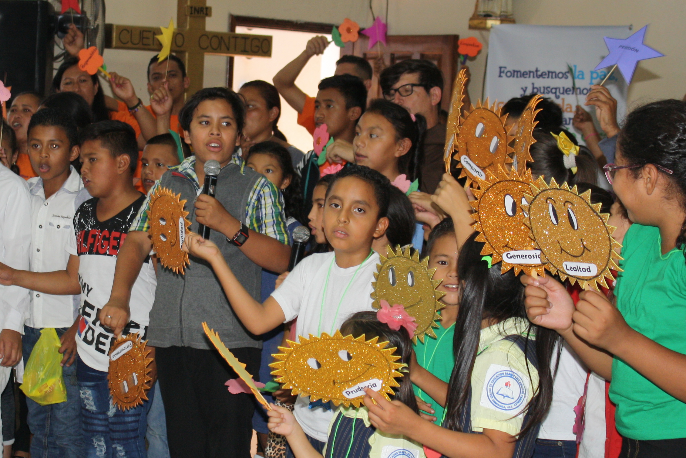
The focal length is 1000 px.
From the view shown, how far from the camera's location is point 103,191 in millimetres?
3242

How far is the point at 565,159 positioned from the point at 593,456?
2.46 ft

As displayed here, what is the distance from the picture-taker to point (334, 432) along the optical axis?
7.01 ft

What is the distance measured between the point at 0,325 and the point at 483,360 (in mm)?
1989

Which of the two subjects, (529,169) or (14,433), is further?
(14,433)

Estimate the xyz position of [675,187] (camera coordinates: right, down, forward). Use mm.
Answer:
(599, -74, 1878)

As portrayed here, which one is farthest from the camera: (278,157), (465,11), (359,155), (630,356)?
(465,11)

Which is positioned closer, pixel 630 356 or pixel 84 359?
pixel 630 356

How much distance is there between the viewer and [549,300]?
1792mm

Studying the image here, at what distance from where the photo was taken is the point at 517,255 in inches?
70.0

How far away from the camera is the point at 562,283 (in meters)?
1.85

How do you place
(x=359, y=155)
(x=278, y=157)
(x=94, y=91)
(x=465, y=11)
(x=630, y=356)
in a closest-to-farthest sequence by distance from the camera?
1. (x=630, y=356)
2. (x=359, y=155)
3. (x=278, y=157)
4. (x=94, y=91)
5. (x=465, y=11)

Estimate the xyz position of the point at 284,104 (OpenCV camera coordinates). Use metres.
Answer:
(-0.48, -1.01, 8.17)

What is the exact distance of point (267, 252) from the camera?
2.81 m

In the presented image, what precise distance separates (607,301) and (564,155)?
92cm

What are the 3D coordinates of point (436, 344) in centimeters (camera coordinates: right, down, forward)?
(20, 25, 216)

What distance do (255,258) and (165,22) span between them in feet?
16.1

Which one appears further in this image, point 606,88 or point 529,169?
point 606,88

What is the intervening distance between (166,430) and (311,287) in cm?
112

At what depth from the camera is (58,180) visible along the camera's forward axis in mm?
3532

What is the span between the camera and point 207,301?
2.90 meters

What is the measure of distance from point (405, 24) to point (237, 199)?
541cm

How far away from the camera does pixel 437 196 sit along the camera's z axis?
2.27 metres
